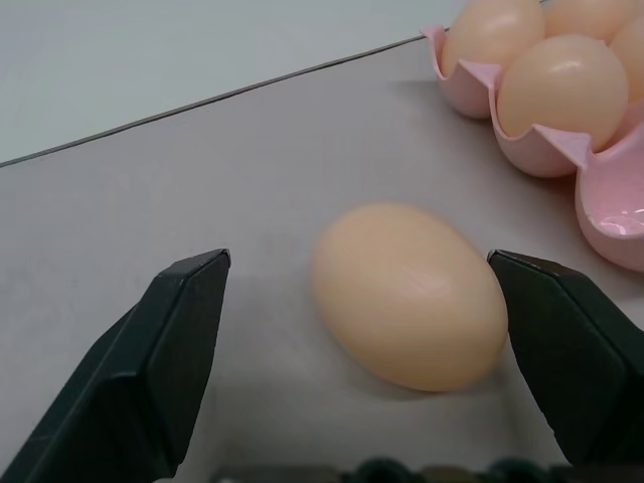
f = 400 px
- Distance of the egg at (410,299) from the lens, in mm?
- Around 80mm.
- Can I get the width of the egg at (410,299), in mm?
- Around 49mm.
